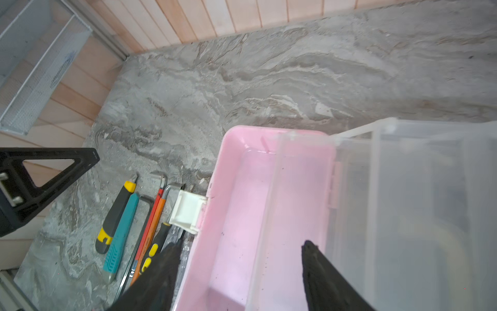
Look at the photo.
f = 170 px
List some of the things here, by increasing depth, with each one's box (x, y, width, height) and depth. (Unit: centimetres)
- pink plastic box: [173, 126, 160, 185]; 28.2 cm
- yellow black utility knife: [95, 173, 43, 81]; 36.4 cm

